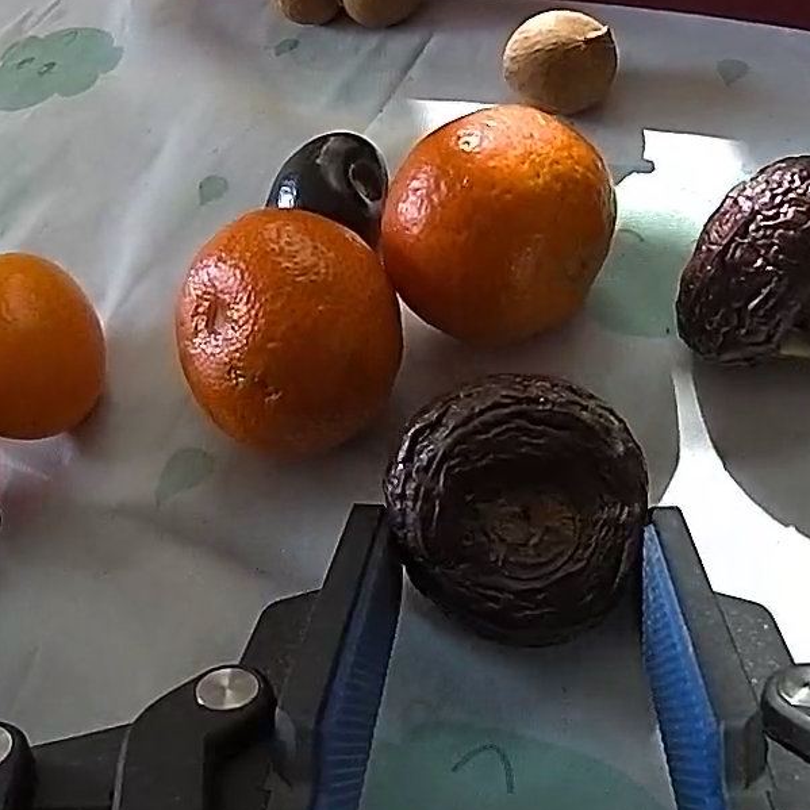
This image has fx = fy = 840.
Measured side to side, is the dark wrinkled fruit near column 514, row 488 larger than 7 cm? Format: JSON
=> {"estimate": false}
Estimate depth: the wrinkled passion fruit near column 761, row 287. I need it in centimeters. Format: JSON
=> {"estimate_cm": 12.5}
